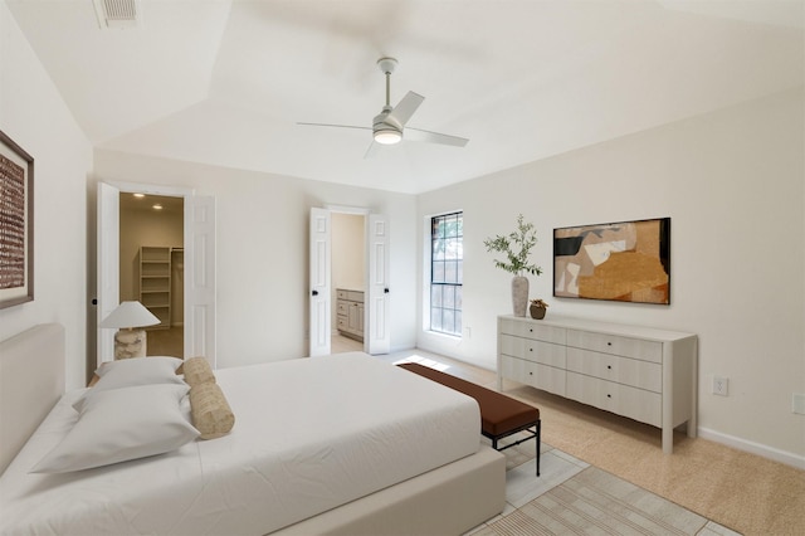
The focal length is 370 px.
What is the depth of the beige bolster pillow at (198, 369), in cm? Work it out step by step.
Edges: (182, 374), (211, 368)
Actual span ≈ 17.5 cm
Span in pixels = √((211 - 182)² + (374 - 368)²) = 30 px
Depth = focal length × actual span / span in pixels = 370 × 17.5 / 30 = 215.8 cm
